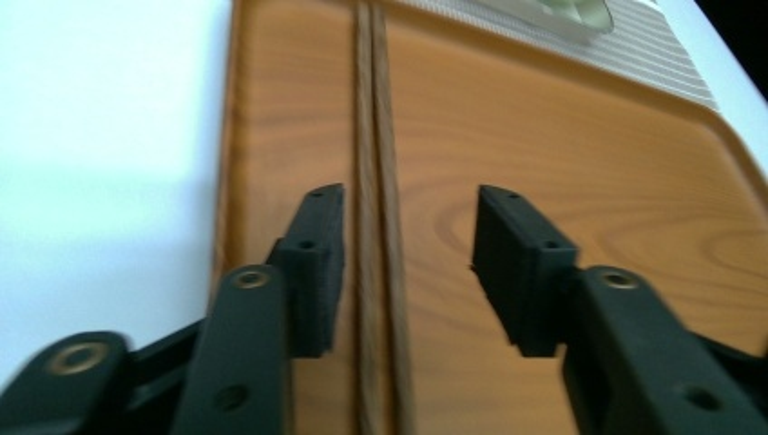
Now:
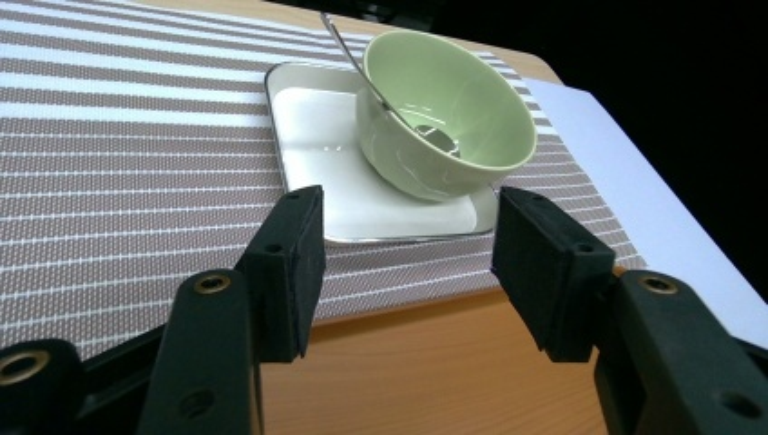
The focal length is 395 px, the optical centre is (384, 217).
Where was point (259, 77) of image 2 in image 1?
out of view
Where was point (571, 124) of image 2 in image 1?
[674, 11]
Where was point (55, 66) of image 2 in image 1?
out of view
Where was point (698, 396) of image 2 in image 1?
on the gripper
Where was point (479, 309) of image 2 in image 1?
[585, 86]
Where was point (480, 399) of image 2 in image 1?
[584, 138]
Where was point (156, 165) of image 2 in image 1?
out of view
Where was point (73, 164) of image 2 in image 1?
out of view
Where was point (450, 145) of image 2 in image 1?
out of view
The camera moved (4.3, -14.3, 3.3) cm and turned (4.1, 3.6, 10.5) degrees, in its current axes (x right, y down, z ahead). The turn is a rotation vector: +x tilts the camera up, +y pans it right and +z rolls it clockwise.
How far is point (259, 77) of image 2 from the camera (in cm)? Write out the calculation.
Match in image 1: out of view, so can't triangulate
Estimated depth ~ 28.6 cm
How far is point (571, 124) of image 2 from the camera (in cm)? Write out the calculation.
Match in image 1: (674, 11)
Lens distortion: small
With the camera's turn undone = (674, 11) rotated by (-4.1, -3.6, -10.5) degrees = (592, 10)
Disparity in y = 10 - 124 = -114 px
Pixels from centre = 10 - 217 = -207 px
Depth = (focal length * move down - pixels from centre * move ahead) / disparity = (395 * (-14.3) - (-207) * 3.3) / (-114) = (-5648.5 - (-683.1)) / (-114) = -4965.4 / (-114) = 43.6 cm
